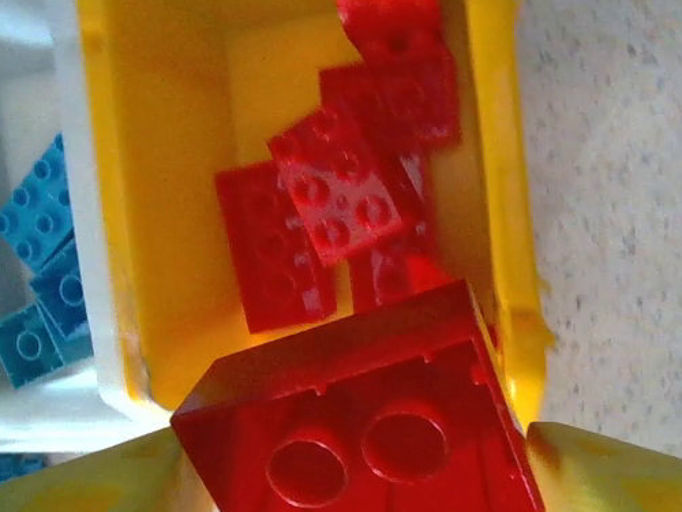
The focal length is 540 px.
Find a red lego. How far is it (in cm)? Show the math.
Position in the image: (359, 452)
Edges: (209, 492), (502, 397)
Span in pixels = sqrt((502 - 209)**2 + (492 - 397)**2) = 308 px
True span ~ 4.9 cm
Depth = focal length * true span / span in pixels = 540 * 4.9 / 308 = 8.6 cm
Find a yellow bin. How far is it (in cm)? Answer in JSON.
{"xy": [506, 193], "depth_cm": 13.4}
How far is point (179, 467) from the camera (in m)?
0.077
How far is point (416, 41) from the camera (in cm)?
17.7
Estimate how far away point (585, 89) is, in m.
0.198
